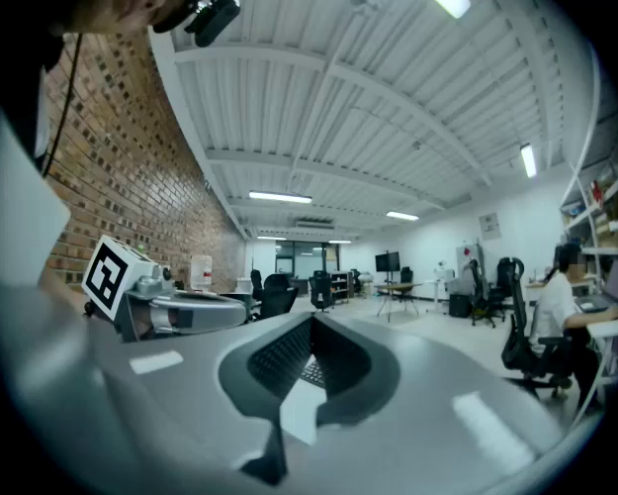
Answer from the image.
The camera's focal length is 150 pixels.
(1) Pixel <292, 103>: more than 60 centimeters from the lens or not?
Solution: Yes.
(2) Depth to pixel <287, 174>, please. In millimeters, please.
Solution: 2650 millimeters.
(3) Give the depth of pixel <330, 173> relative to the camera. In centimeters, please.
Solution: 230.0 centimeters.
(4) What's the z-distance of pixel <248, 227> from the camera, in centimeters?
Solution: 474.3 centimeters.
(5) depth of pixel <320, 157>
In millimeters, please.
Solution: 2180 millimeters.
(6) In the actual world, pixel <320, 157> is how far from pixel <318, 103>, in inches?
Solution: 40.3 inches.
